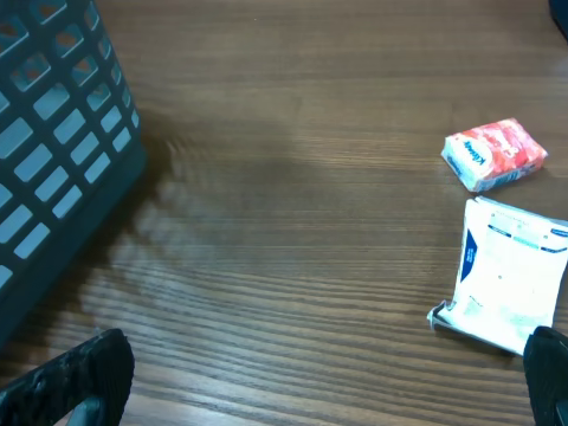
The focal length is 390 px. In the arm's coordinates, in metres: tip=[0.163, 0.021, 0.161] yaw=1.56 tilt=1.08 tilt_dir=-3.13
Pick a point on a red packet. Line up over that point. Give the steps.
Red packet: at (495, 155)
Spot straight below the gripper: below the image
Gap right in the image ≈ 0.133 m
Gap up in the image ≈ 0.202 m
Image right, in the arm's axes = (cos(yaw), sin(yaw)) = (cos(1.56), sin(1.56)) = (0.011, 1.000)
Image up, in the arm's axes = (-sin(yaw), cos(yaw)) = (-1.000, 0.011)
Move = gap right × image right + gap up × image up = 0.133 × (0.011, 1.000) + 0.202 × (-1.000, 0.011) = (-0.201, 0.135) m
Goal = tip + move = (0.163, 0.021) + (-0.201, 0.135) = (-0.038, 0.156) m
Length of the move = √((-0.201)² + 0.135²) = 0.242 m
Lined up before moving (within 0.02 m)? 0.242 ≥ 0.02, so no
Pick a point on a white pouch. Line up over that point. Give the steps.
White pouch: at (507, 272)
Spot straight below the gripper: below the image
Gap right in the image ≈ 0.119 m
Gap up in the image ≈ 0.097 m
Image right, in the arm's axes = (cos(yaw), sin(yaw)) = (cos(1.56), sin(1.56)) = (0.011, 1.000)
Image up, in the arm's axes = (-sin(yaw), cos(yaw)) = (-1.000, 0.011)
Move = gap right × image right + gap up × image up = 0.119 × (0.011, 1.000) + 0.097 × (-1.000, 0.011) = (-0.096, 0.120) m
Goal = tip + move = (0.163, 0.021) + (-0.096, 0.120) = (0.067, 0.141) m
Length of the move = √((-0.096)² + 0.120²) = 0.154 m
Lined up before moving (within 0.02 m)? 0.154 ≥ 0.02, so no
